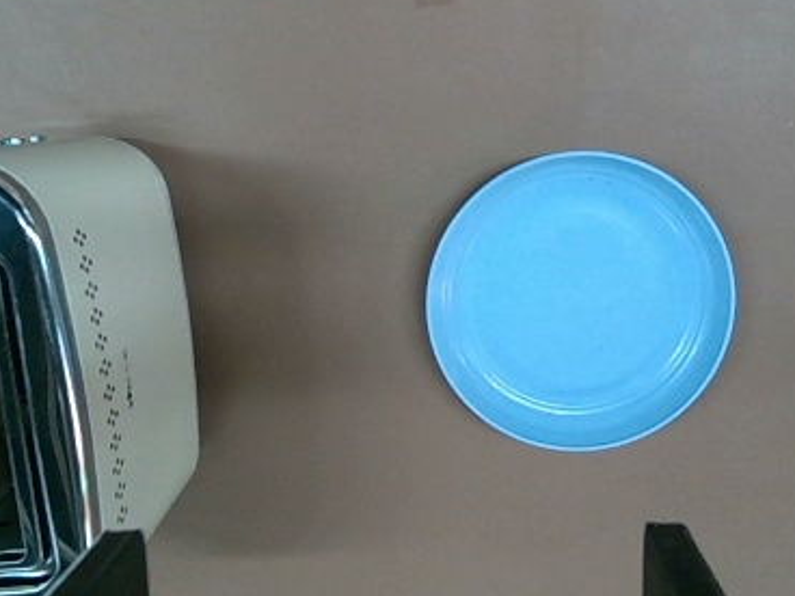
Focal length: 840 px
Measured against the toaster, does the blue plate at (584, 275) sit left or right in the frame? Right.
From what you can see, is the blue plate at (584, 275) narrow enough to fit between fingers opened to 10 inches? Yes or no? Yes.
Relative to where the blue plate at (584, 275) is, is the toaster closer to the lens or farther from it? Closer.
